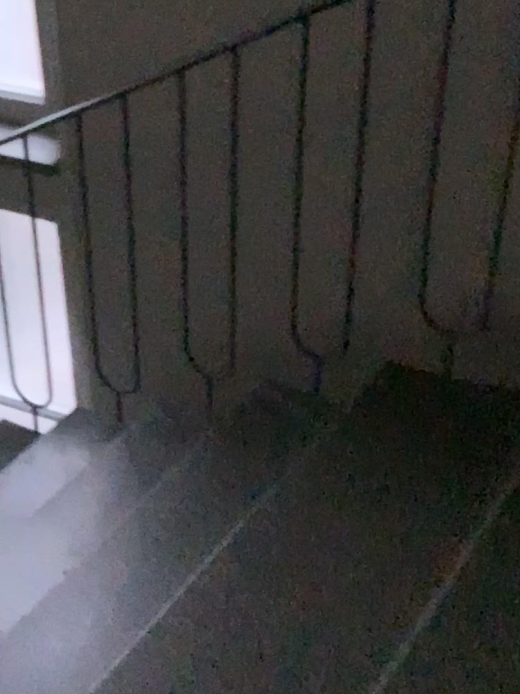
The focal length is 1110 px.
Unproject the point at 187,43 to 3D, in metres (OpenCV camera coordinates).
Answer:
(-0.18, -0.75, 2.72)

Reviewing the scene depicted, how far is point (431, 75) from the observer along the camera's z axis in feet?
7.92

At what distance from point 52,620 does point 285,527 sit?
0.46m

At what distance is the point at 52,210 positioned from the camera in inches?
129

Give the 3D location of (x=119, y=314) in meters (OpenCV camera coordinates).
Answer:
(-0.40, -0.09, 3.15)

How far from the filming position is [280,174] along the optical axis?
2794mm

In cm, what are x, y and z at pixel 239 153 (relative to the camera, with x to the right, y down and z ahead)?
(-5, -49, 279)

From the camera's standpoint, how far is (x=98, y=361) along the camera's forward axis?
10.4 ft

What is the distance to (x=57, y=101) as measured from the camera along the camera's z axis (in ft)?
10.1

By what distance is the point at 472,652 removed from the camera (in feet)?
5.77

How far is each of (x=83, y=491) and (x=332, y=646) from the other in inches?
35.8

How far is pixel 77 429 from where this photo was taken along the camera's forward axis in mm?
2996

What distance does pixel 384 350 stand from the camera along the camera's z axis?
293cm

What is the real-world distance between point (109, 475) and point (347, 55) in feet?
3.65

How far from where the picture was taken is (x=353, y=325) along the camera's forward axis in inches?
115
